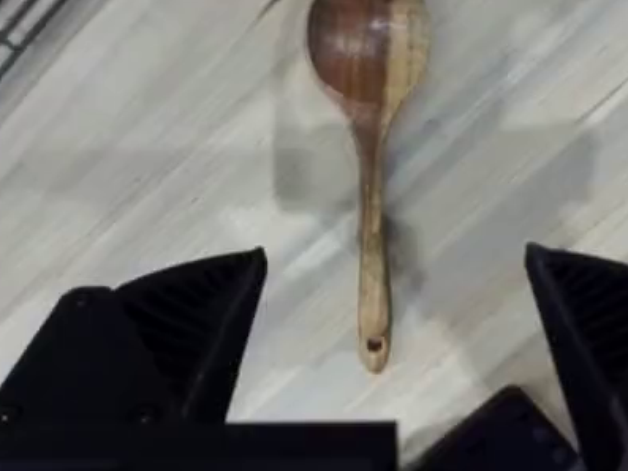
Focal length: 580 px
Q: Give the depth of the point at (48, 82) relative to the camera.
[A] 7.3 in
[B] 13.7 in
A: B
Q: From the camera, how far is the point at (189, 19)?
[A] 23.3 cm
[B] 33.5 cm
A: B
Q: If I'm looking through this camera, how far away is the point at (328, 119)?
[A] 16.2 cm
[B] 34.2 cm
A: B
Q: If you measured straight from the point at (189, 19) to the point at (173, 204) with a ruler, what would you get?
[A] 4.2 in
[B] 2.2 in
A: A
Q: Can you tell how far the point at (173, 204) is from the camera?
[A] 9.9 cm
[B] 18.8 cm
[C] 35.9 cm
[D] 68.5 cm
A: C
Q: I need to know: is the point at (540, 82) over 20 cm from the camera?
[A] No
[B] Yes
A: B
